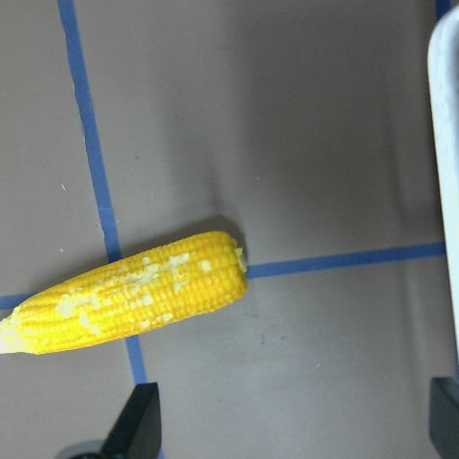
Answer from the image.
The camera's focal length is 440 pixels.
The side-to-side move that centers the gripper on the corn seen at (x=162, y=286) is 7.0 cm left.
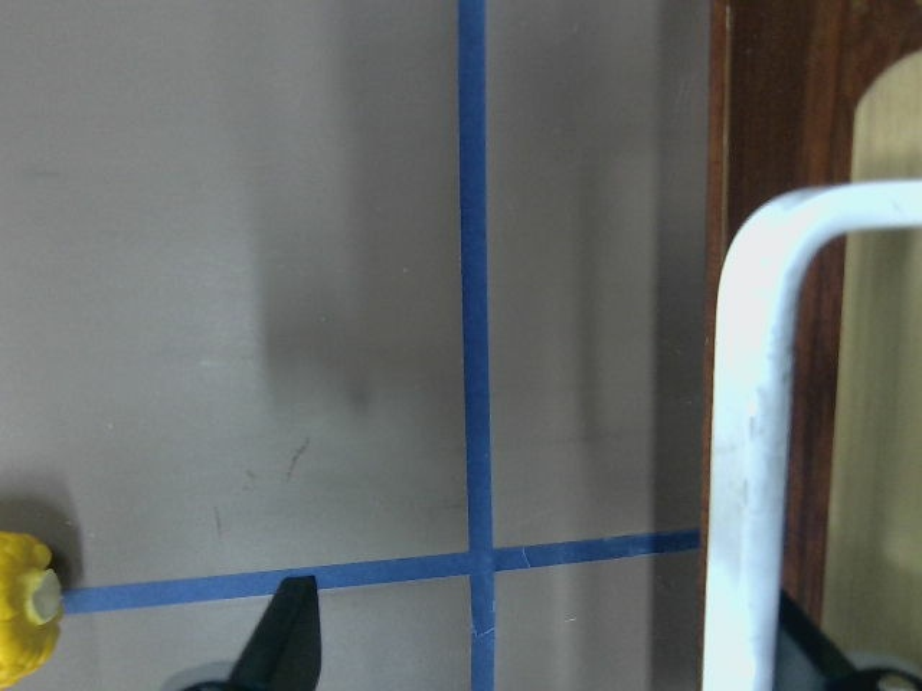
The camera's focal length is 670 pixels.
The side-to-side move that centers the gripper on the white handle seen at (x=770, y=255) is 4.6 cm right.
